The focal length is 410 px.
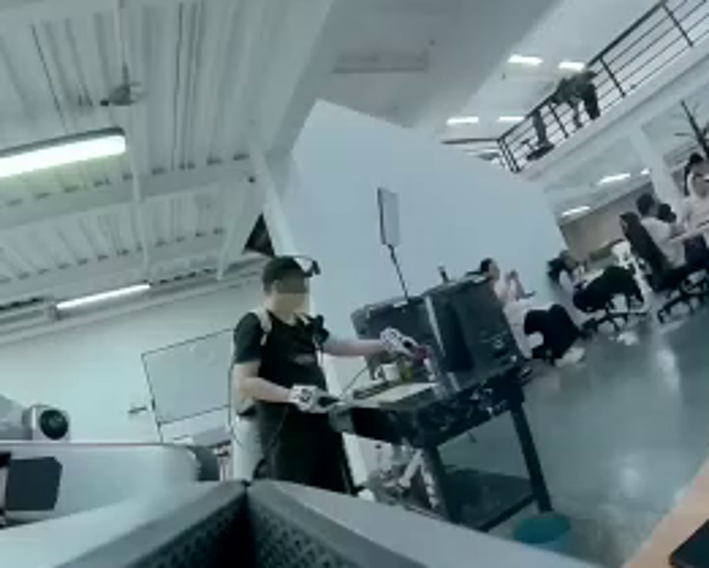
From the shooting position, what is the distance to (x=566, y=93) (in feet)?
15.885

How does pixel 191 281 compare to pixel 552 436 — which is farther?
pixel 191 281

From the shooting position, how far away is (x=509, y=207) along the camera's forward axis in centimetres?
424.3

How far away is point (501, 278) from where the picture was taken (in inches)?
152.07

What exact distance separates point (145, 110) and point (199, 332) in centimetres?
281.1

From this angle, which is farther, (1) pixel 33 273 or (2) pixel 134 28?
(1) pixel 33 273

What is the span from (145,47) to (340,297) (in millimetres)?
2200

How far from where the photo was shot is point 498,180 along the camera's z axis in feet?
14.040

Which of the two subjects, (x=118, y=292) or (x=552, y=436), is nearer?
(x=552, y=436)

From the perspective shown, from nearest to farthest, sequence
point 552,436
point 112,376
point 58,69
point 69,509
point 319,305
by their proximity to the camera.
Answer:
1. point 69,509
2. point 58,69
3. point 552,436
4. point 319,305
5. point 112,376

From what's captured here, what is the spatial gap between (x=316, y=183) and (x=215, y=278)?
2.085 m

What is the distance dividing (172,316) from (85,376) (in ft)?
4.023

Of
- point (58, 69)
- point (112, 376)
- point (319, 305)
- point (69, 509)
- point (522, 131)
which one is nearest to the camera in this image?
point (69, 509)

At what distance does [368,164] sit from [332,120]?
1.659 feet

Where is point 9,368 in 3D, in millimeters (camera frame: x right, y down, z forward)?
(-3805, 964, 3506)

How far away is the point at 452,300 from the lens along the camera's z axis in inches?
139.70

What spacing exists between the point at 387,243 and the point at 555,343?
1.888 m

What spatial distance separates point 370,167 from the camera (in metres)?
3.615

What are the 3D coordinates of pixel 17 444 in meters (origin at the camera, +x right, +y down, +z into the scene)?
(-0.128, 0.064, 0.119)

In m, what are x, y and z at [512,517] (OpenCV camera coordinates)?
(0.708, 0.980, 1.628)

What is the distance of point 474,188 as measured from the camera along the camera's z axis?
161.15 inches

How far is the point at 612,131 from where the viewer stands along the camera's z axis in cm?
471.8

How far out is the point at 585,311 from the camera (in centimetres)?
419.9
